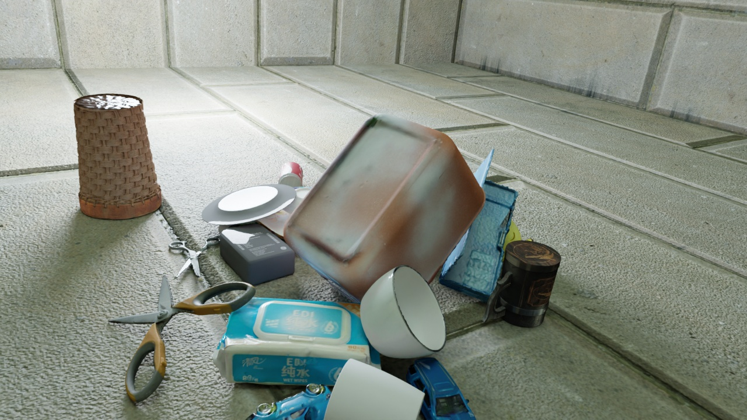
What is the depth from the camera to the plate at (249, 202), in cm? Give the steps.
Edge pixels: (202, 216), (296, 193)
Physical size across the view ≈ 18.1 cm
Size in the image = sqrt((296 - 202)^2 + (216 - 193)^2) = 97 px
Focal length ≈ 540 px
Depth = focal length * physical size / size in the image = 540 * 18.1 / 97 = 100.8 cm
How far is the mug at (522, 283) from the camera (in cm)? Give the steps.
Edge pixels: (535, 241), (512, 324)
Physical size across the view ≈ 12.9 cm
Size in the image = sqrt((535 - 512)^2 + (324 - 241)^2) = 86 px
Depth = focal length * physical size / size in the image = 540 * 12.9 / 86 = 81.0 cm
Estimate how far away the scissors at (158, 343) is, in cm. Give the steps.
Edge pixels: (129, 398), (248, 283)
Physical size across the view ≈ 21.2 cm
Size in the image = sqrt((248 - 129)^2 + (398 - 283)^2) = 165 px
Depth = focal length * physical size / size in the image = 540 * 21.2 / 165 = 69.4 cm
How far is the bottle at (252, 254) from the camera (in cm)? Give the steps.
Edge pixels: (220, 254), (295, 254)
Physical size across the view ≈ 12.8 cm
Size in the image = 295 - 220 = 75 px
Depth = focal length * physical size / size in the image = 540 * 12.8 / 75 = 92.2 cm
